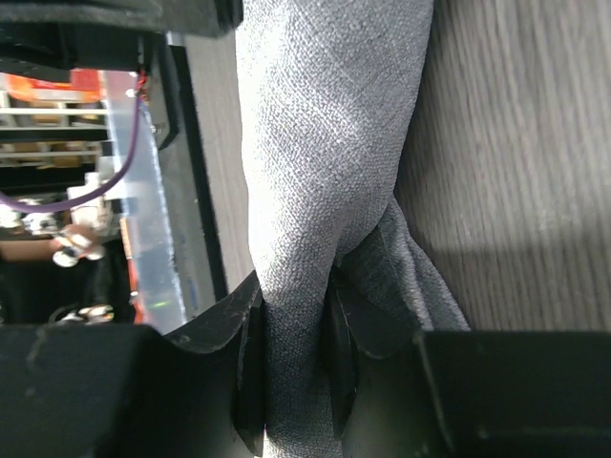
Input: How far away does the surface at column 177, row 105 sit from the point where this was shot in cm? Answer in JSON.
Output: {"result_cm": 30.6}
Input: Depth to the surface at column 359, row 272, please. I need it in cm. Answer in JSON.
Output: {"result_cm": 12.2}
Input: Does the surface at column 84, row 117 appear deeper in the image than the surface at column 593, row 260? Answer in JSON.
Output: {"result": true}
Input: Is the surface at column 15, row 135 set back farther from the camera than the surface at column 582, row 103? Answer in JSON.
Output: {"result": true}
Input: Can you estimate how far the surface at column 593, row 260 is from the surface at column 177, row 105 in cm? Answer in JSON.
Output: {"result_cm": 30.4}
Input: Based on this photo, what's the distance between the surface at column 84, row 117 and the surface at column 15, row 135 in cm? Answer in JSON.
Output: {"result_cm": 48.8}
